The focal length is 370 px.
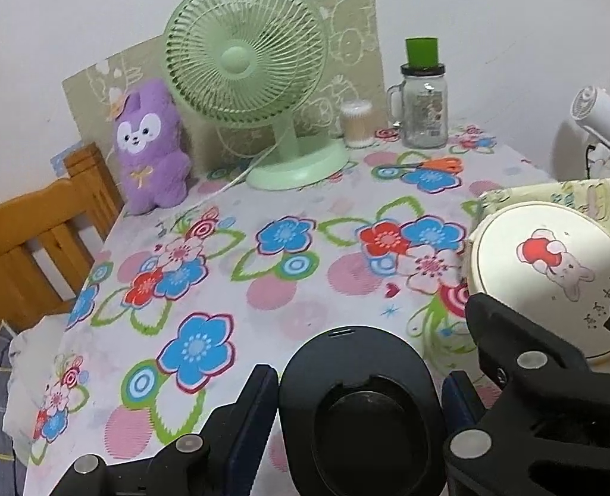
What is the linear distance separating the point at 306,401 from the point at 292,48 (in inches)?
16.03

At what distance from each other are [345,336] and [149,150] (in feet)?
1.790

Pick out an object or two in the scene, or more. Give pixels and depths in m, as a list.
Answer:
- tablecloth (258, 292): 0.374 m

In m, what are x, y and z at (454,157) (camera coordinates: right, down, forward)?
(0.230, -0.146, 0.529)

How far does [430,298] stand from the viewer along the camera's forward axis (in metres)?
0.316

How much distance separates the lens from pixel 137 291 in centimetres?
42.9

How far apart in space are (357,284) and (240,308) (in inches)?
4.67

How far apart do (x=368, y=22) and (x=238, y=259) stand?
1.573 ft

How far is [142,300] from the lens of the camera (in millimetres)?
413

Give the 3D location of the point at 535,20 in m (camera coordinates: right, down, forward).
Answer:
(0.459, -0.504, 0.553)

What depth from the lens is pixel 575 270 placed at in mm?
107

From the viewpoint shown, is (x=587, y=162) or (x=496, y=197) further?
(x=587, y=162)

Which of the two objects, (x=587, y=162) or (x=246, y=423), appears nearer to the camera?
(x=246, y=423)

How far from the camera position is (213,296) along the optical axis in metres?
0.386

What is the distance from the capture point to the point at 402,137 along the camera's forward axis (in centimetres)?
62.7

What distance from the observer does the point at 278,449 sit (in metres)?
0.234

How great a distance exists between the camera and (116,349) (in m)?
0.354

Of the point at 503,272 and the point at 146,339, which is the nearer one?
the point at 503,272
